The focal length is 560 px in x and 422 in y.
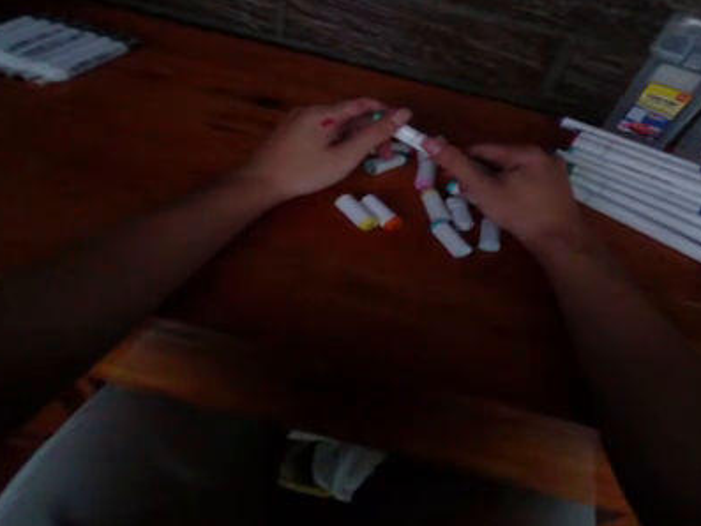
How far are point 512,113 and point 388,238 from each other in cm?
25.9

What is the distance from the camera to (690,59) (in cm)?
39.7

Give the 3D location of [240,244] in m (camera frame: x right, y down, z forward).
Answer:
(-0.072, -0.019, 0.406)

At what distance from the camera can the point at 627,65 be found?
1.547ft

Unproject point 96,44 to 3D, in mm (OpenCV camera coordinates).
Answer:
(-235, -266, 510)

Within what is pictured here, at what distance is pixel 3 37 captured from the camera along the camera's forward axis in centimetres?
49.5

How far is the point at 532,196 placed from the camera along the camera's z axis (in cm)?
35.9

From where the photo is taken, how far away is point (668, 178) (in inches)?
18.43

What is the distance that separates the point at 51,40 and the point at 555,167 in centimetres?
47.3

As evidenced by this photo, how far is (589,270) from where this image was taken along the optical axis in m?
0.34

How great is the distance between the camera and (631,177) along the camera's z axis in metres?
0.47

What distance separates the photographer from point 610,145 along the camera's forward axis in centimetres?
48.0

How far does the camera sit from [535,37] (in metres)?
0.48

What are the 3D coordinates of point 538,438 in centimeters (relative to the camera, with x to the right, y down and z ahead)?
(12.9, 15.1, 41.6)

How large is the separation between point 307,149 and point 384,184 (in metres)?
0.09
